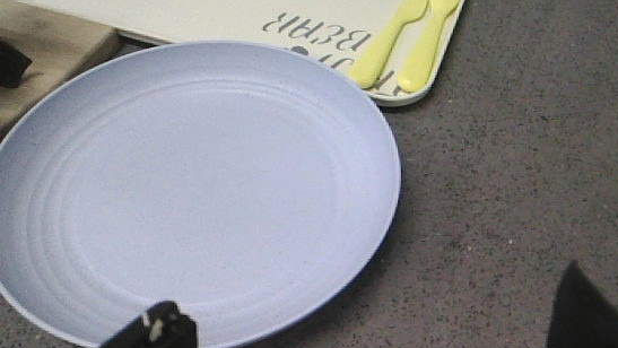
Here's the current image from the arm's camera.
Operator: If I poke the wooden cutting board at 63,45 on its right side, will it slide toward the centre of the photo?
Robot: no
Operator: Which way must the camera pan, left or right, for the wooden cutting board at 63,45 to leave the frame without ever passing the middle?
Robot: right
